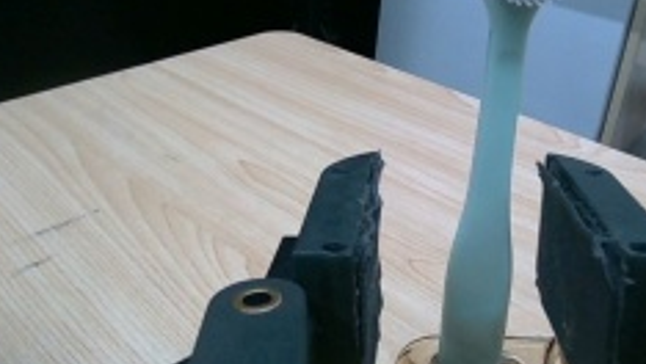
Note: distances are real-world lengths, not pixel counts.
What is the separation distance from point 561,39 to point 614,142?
31.8cm

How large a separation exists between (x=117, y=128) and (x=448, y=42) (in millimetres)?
1402

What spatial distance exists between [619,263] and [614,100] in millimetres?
1525

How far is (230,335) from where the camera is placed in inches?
2.59

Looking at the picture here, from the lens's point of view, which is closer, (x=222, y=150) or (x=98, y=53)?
(x=222, y=150)

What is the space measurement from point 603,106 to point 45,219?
1410mm

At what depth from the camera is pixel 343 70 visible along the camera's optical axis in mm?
490

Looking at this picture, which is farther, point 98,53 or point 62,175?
point 98,53

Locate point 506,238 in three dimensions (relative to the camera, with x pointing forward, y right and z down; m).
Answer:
(0.084, 0.026, 0.008)

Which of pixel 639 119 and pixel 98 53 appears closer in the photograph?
pixel 98 53

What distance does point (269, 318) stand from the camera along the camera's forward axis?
6.8cm

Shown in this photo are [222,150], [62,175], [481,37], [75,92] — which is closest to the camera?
[62,175]

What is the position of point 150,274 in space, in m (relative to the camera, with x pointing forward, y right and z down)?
(0.272, -0.072, 0.039)

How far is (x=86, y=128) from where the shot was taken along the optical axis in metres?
0.391

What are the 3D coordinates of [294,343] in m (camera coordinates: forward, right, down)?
(0.064, -0.003, 0.017)

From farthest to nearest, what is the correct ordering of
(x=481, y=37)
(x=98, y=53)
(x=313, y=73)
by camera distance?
(x=481, y=37)
(x=98, y=53)
(x=313, y=73)

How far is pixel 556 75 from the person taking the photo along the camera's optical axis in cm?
147.6

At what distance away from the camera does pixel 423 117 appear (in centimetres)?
41.6

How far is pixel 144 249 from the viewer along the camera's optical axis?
0.287 metres

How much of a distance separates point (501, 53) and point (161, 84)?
1.291 ft

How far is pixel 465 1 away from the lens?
5.168 feet

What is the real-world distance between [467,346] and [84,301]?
0.195 metres

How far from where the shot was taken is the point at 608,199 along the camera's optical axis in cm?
8.0
